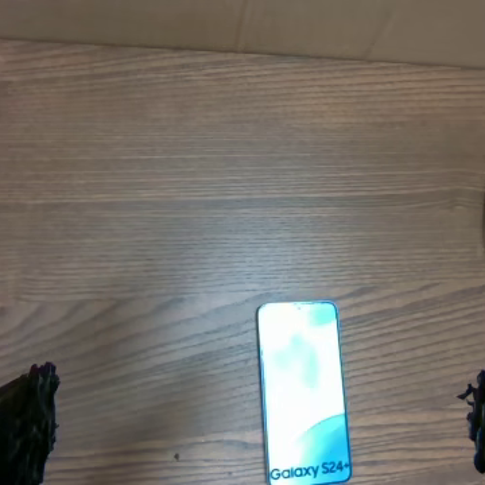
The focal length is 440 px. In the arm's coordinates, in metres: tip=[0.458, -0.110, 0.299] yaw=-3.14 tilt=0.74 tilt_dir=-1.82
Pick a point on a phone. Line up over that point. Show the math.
Phone: pixel (307, 439)
Spot straight below the gripper: (189, 367)
Offset right in the picture: about 0.103 m
Offset up in the picture: about -0.060 m
Picture right, in the arm's axes = (cos(yaw), sin(yaw)) = (cos(-3.14), sin(-3.14)) = (-1.000, -0.002)
Picture up, in the arm's axes = (-sin(yaw), cos(yaw)) = (0.002, -1.000)
Move = offset right * picture right + offset up * picture up = 0.103 * (-1.000, -0.002) + (-0.060) * (0.002, -1.000) = (-0.103, 0.060) m
Target = tip + move = (0.458, -0.110) + (-0.103, 0.060) = (0.355, -0.050) m
Length of the move = sqrt((-0.103)^2 + 0.060^2) = 0.119 m
Already lined up (within 0.02 m)? 0.119 >= 0.02, so no
